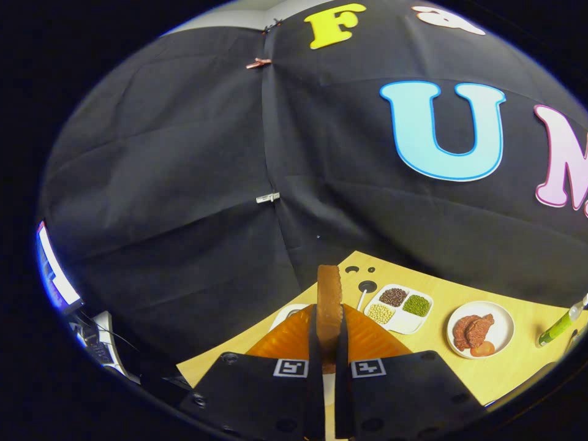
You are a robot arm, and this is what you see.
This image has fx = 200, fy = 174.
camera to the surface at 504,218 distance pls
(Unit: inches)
around 11.3 in

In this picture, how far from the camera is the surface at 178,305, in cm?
around 59.7 cm

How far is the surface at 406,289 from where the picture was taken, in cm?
around 43.9 cm

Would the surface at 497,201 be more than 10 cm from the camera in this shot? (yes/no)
yes

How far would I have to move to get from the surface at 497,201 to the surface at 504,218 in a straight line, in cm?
around 5.5 cm

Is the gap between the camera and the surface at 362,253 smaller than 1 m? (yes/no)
yes

